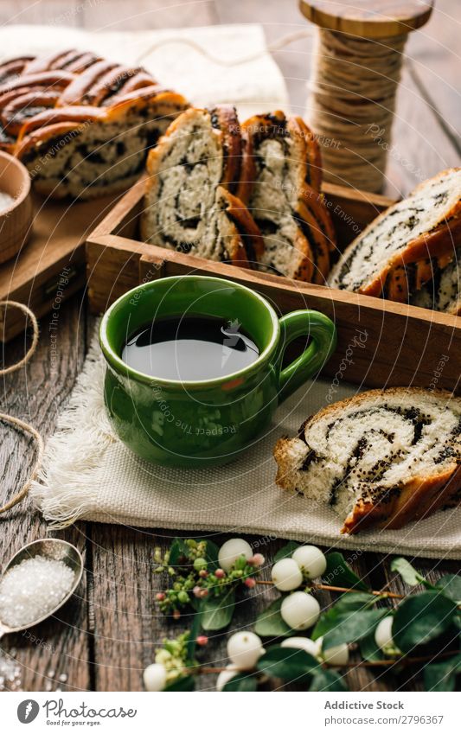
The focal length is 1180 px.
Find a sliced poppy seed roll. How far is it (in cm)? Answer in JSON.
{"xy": [287, 195], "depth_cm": 65.0}
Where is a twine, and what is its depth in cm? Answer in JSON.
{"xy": [355, 105], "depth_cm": 75.2}
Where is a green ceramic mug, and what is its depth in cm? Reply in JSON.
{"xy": [207, 401], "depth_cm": 54.4}
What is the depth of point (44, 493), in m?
0.56
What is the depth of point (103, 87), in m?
0.72
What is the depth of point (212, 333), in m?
0.58
